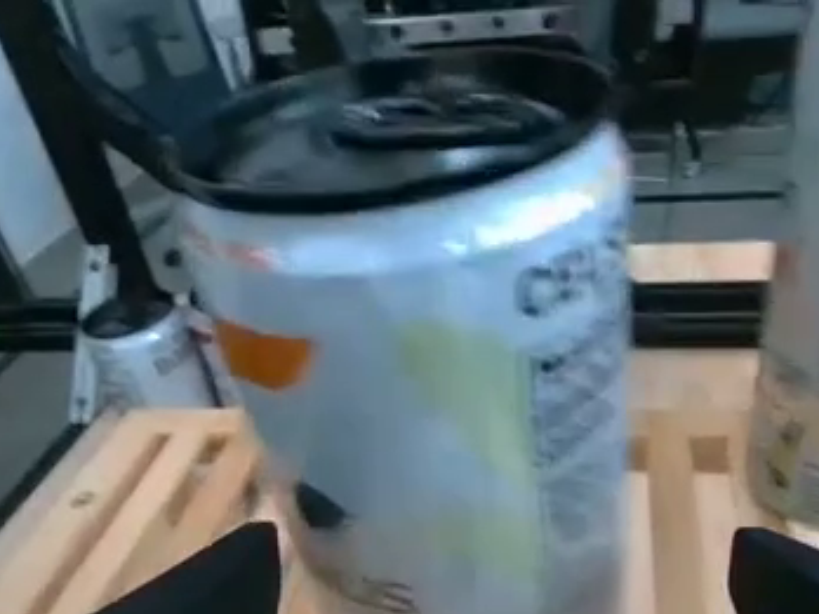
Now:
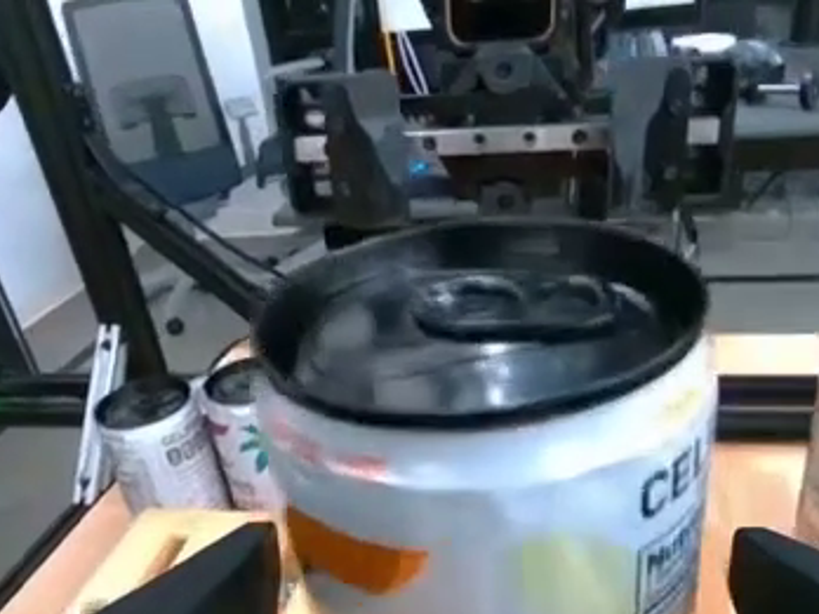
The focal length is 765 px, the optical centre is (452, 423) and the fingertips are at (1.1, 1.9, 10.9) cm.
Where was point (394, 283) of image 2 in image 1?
[317, 109]
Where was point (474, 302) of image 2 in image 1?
[390, 118]
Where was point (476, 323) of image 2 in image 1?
[386, 132]
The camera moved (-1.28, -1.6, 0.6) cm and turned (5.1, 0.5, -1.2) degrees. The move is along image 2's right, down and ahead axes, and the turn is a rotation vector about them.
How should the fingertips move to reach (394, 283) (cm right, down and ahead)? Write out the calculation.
Same point in image 1: (317, 109)
Lens distortion: small
With the camera's turn undone = (317, 109) rotated by (-5.1, -0.5, 1.2) degrees = (320, 183)
Shift in y = 183 - 283 = -100 px
Pixels from centre = 183 - 423 = -240 px
Depth = (focal length · move down - pixels from centre · move ahead) / shift = (765 · (-1.6) - (-240) · 0.6) / (-100) = (-1224 - (-144)) / (-100) = -1080 / (-100) = 10.8 cm
Right of the camera = (x - centre x) · depth / focal length = (394 - 452) · 10.8 / 765 = -0.8 cm
Down from the camera = (y - centre y) · depth / focal length = (283 - 423) · 10.8 / 765 = -2.0 cm
Offset = (right, down, depth) - fingertips = (-0.8, -2.0, 10.8) - (1.1, 1.9, 10.9) = (-1.9, -3.9, -0.1) cm
Between the fingers? no
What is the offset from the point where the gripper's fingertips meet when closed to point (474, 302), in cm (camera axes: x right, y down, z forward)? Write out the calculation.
Same point in image 1: (390, 118)
Lens distortion: small
With the camera's turn undone = (390, 118) rotated by (-5.1, -0.5, 1.2) degrees = (391, 193)
Shift in y = 193 - 302 = -109 px
Pixels from centre = 193 - 423 = -230 px
Depth = (focal length · move down - pixels from centre · move ahead) / shift = (765 · (-1.6) - (-230) · 0.6) / (-109) = (-1224 - (-138)) / (-109) = -1086 / (-109) = 10.0 cm
Right of the camera = (x - centre x) · depth / focal length = (474 - 452) · 10.0 / 765 = 0.3 cm
Down from the camera = (y - centre y) · depth / focal length = (302 - 423) · 10.0 / 765 = -1.6 cm
Offset = (right, down, depth) - fingertips = (0.3, -1.6, 10.0) - (1.1, 1.9, 10.9) = (-0.8, -3.5, -0.9) cm
Between the fingers? no
